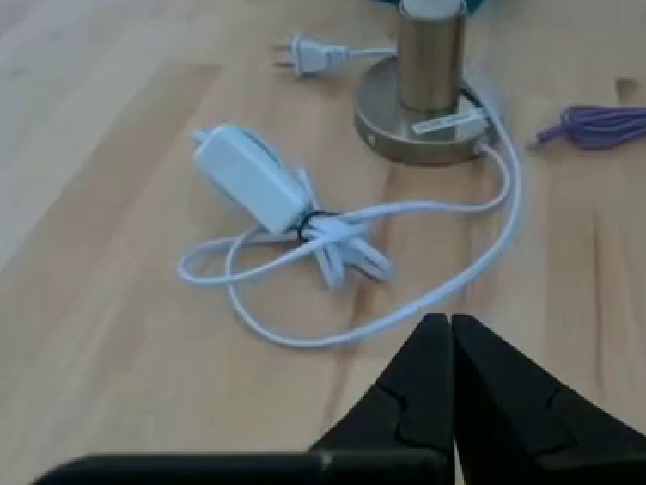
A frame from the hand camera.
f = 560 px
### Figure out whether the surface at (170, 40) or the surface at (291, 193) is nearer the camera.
The surface at (291, 193).

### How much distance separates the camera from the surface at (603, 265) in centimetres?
About 27.5cm.

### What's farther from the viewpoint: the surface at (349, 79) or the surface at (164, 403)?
The surface at (349, 79).

